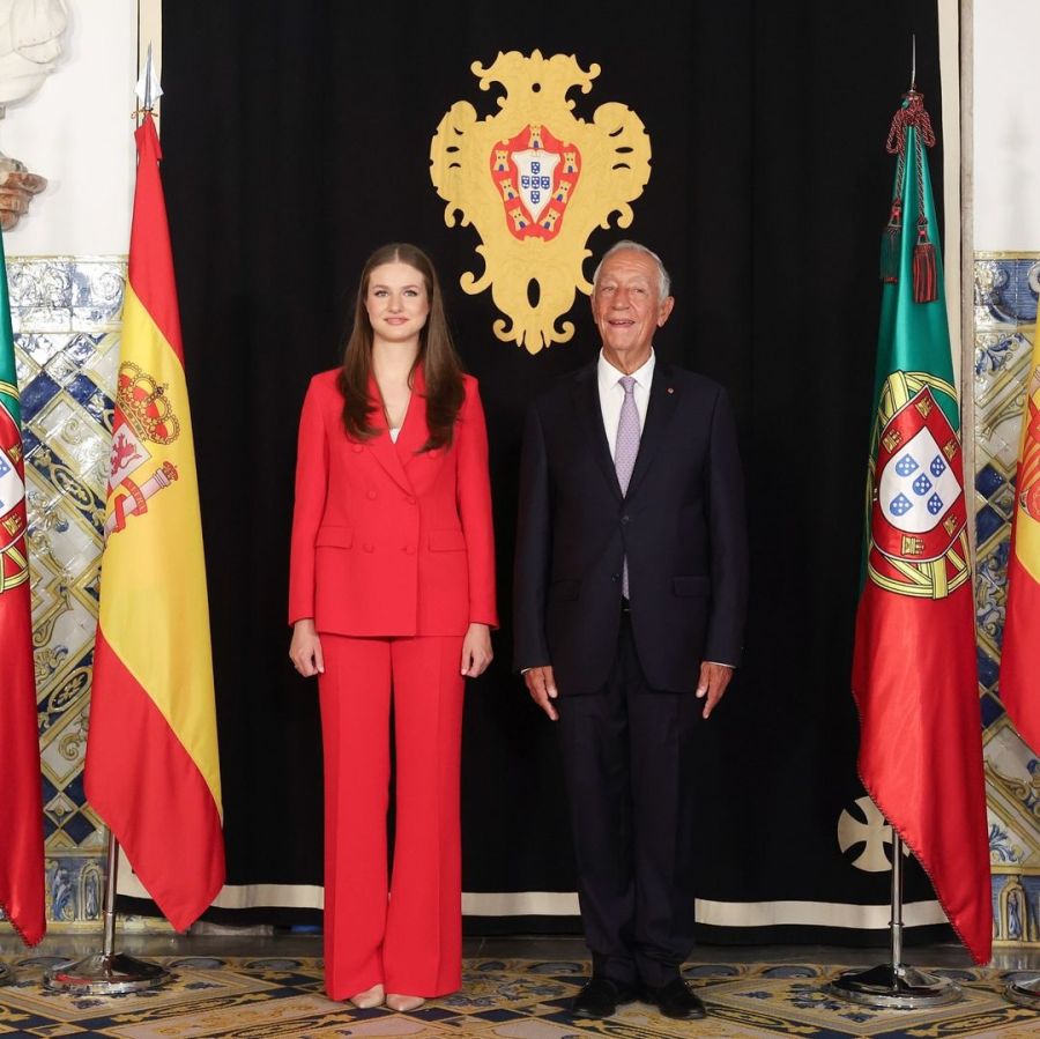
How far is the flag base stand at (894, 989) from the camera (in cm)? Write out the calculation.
Edges: (833, 980), (960, 994)
Physical size ~ 30.7 cm
Size in the image = sqrt((960 - 833)**2 + (994 - 980)**2) = 128 px
Focal length ~ 1470 px
Depth = focal length * physical size / size in the image = 1470 * 30.7 / 128 = 352.6 cm
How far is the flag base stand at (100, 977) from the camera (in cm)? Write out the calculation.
Edges: (45, 976), (170, 976)
Physical size ~ 30.7 cm
Size in the image = 170 - 45 = 125 px
Depth = focal length * physical size / size in the image = 1470 * 30.7 / 125 = 361.0 cm
